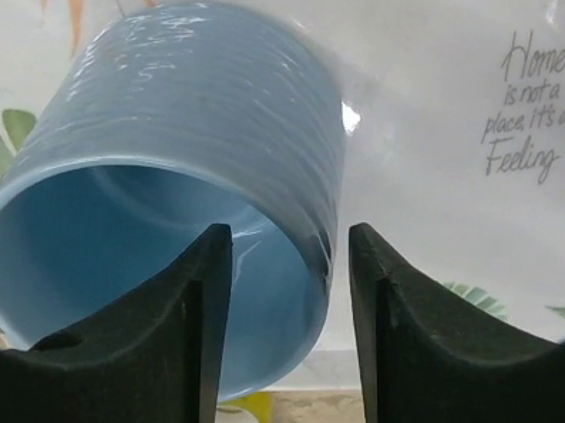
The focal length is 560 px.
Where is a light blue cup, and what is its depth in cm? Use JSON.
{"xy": [194, 120], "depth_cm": 13.7}
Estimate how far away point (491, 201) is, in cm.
22.9
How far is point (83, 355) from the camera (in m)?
0.066
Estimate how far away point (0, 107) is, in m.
0.212
